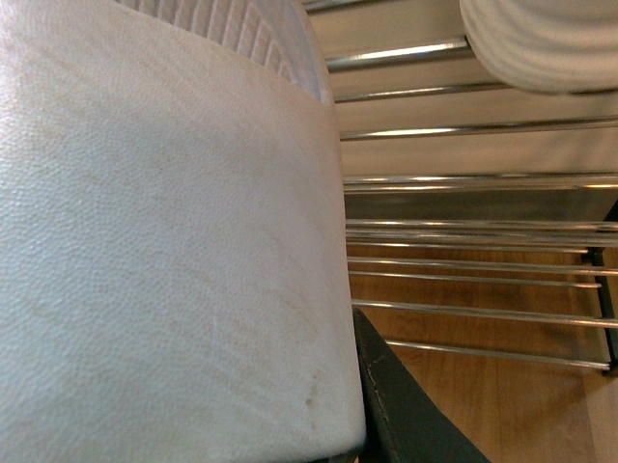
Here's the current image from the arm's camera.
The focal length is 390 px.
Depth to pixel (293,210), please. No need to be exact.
It's about 0.07 m away.
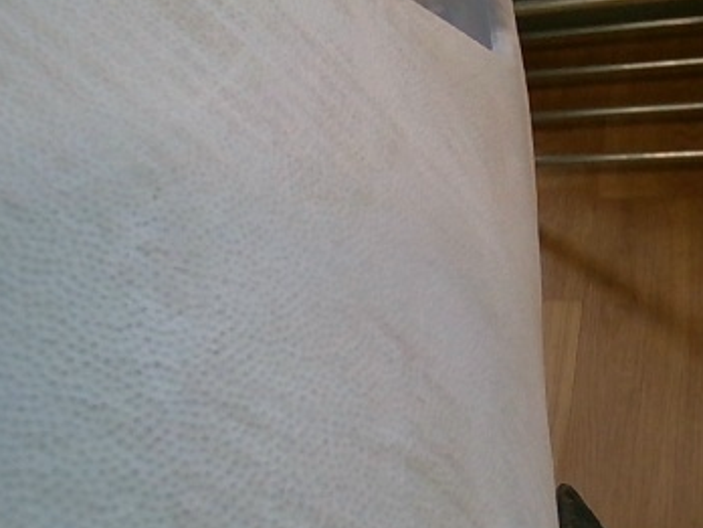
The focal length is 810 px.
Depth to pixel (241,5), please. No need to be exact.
It's about 0.06 m away.
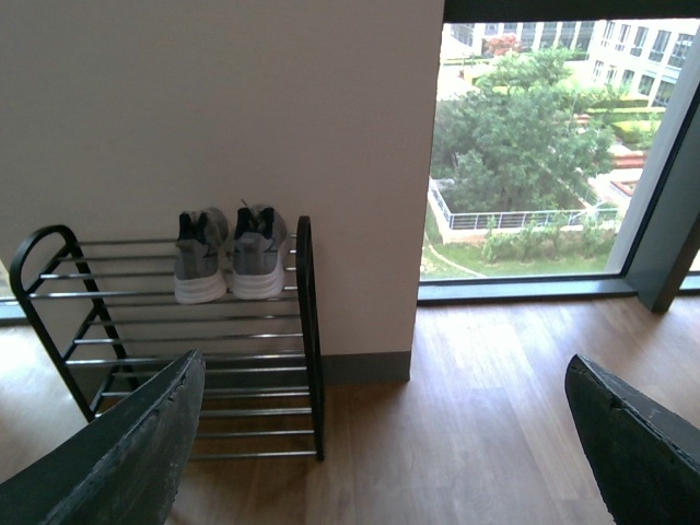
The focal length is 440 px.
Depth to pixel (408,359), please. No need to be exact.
It's about 1.04 m away.
